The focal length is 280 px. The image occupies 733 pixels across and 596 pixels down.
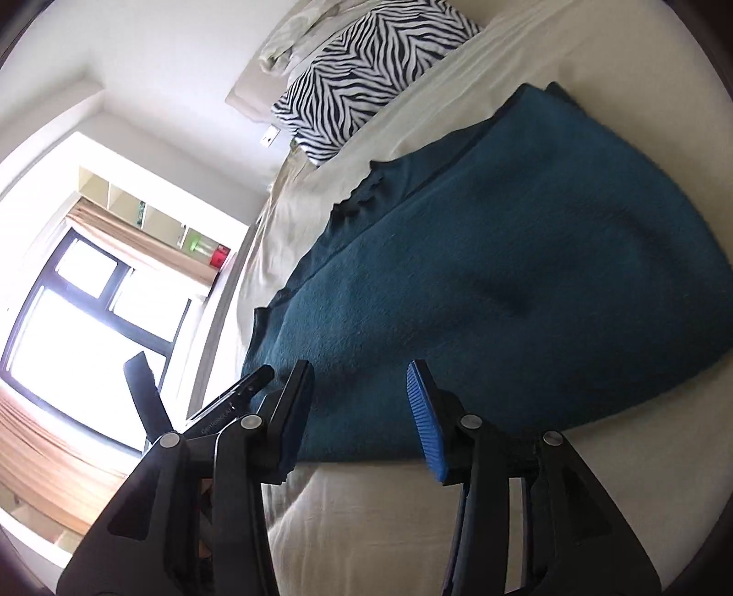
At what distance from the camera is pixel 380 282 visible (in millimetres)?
240

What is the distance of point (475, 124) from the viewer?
0.232 meters

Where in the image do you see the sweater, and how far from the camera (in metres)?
[504, 274], 0.145 metres

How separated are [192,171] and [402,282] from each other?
2.270m

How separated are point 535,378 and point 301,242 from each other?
456 millimetres

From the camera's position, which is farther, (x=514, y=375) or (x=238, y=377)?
(x=238, y=377)

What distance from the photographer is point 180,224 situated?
2.068 m

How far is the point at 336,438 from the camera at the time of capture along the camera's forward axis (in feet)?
0.678

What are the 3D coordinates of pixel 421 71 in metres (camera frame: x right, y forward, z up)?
(0.142, 0.475, 0.499)

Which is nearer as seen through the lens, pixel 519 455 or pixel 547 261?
pixel 519 455

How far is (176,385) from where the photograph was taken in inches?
66.29

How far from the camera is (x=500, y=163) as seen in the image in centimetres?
17.8

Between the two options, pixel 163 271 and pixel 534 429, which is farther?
pixel 163 271

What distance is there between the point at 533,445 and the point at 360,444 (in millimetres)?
144

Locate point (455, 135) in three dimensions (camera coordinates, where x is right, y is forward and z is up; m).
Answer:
(0.101, 0.247, 0.165)

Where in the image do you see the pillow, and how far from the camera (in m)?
(366,68), 0.516 m

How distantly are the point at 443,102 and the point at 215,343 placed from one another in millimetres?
1475

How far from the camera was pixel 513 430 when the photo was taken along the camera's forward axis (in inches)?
4.22

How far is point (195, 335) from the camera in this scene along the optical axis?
189.1cm
